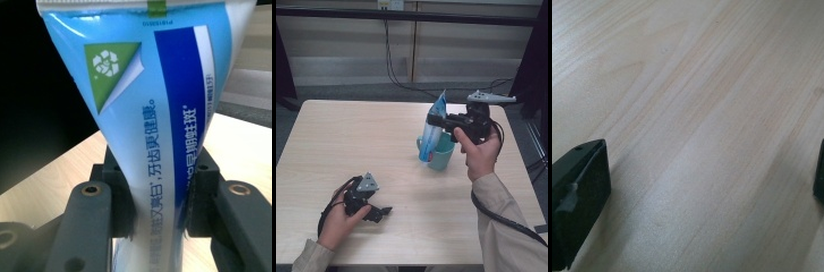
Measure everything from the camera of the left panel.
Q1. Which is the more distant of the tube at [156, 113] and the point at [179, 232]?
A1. That's the point at [179, 232].

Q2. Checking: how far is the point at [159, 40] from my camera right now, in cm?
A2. 6 centimeters, roughly.

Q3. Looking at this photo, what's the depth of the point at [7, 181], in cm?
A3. It's 135 centimeters away.

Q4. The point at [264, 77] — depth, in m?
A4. Its depth is about 1.70 meters.

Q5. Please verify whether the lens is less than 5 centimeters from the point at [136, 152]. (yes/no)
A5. No

